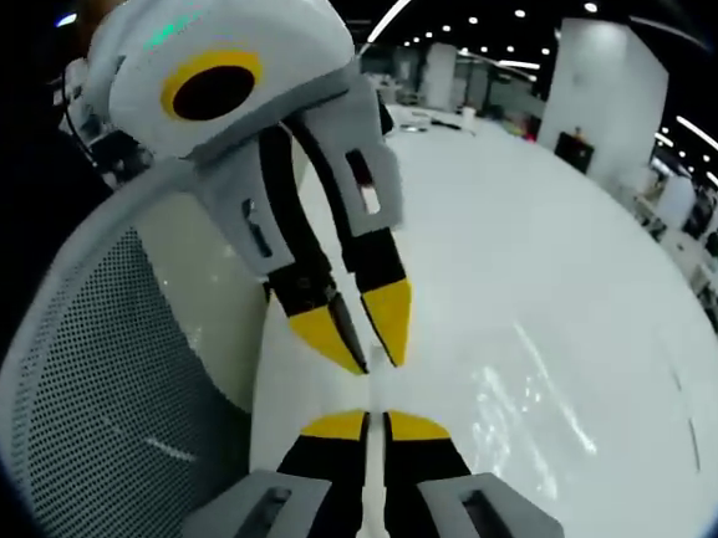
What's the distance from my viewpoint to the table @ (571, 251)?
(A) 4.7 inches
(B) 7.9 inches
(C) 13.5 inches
(C) 13.5 inches
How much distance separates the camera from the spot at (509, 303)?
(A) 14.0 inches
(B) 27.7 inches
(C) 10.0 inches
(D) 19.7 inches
(C) 10.0 inches
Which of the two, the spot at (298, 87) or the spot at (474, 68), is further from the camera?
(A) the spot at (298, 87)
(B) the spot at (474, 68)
(B) the spot at (474, 68)
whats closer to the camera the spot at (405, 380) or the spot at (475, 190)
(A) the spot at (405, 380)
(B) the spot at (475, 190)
(A) the spot at (405, 380)
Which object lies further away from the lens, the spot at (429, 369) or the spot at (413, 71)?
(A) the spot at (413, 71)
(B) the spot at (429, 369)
(A) the spot at (413, 71)
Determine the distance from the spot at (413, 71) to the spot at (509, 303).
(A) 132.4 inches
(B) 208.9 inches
(B) 208.9 inches
